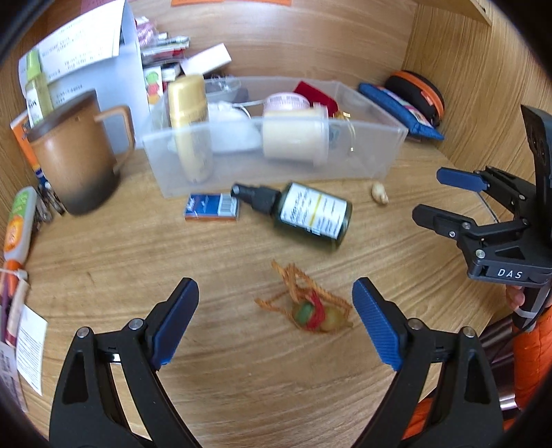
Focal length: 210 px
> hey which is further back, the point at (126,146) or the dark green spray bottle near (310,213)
the point at (126,146)
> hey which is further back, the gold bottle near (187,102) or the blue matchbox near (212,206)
the blue matchbox
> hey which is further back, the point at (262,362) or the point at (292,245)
the point at (292,245)
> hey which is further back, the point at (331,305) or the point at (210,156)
the point at (210,156)
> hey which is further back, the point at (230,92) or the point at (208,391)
the point at (230,92)
